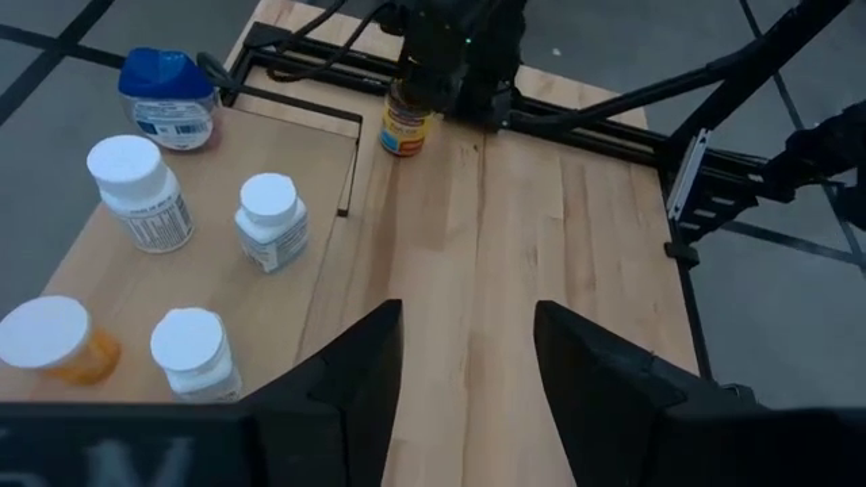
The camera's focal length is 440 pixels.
The white bottle at (137,181): move left or right to align with the gripper?

Right.

Given the location of the blue-capped bottle at (164,85), what camera-frame translation (left/right, up/down, forward/back) would bring the white-capped bottle at (191,351) to it?

7.5 cm to the left, 19.2 cm up, 9.4 cm forward.

Moving 8 cm along the pointing direction, do the gripper's fingertips undershoot the white bottle at (137,181)? Yes or no?

Yes.

The white bottle at (137,181) is the goal: which vertical direction on screen gets the blue-capped bottle at (164,85) there?

Down.

